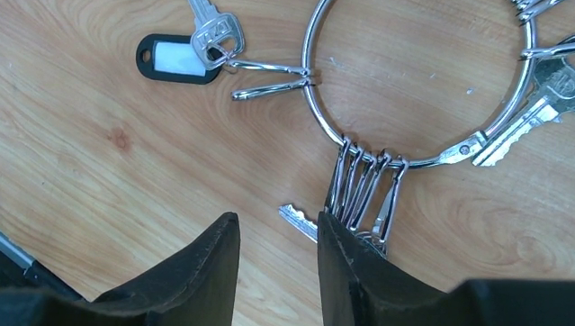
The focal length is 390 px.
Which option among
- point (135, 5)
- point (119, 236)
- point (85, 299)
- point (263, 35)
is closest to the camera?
point (263, 35)

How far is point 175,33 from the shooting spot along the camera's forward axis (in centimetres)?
18.7

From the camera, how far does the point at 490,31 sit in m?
0.14

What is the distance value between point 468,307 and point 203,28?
0.552 feet

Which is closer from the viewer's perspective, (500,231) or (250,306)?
(500,231)

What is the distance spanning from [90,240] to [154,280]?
18.0 cm

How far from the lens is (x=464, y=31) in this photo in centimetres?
14.2

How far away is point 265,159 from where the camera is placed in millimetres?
180

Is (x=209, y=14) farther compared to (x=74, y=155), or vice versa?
(x=74, y=155)

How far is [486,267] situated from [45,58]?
0.827ft

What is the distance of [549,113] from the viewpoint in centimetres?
13.5

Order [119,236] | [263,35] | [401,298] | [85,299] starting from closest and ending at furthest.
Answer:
[401,298] < [263,35] < [119,236] < [85,299]

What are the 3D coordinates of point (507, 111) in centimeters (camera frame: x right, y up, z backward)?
(7.8, 1.8, -13.9)

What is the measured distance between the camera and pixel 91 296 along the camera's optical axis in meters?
0.24

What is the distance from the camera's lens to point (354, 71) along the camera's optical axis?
0.520 ft

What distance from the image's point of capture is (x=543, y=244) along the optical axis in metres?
0.14

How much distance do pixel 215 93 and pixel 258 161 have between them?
0.127ft

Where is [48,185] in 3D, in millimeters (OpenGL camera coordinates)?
(-153, -15, -240)

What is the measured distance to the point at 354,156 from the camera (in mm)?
163

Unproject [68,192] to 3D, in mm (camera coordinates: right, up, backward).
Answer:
(-136, -18, -234)

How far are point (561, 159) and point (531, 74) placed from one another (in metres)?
0.03

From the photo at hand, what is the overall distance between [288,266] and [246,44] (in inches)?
4.13

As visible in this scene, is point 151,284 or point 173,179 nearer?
point 151,284
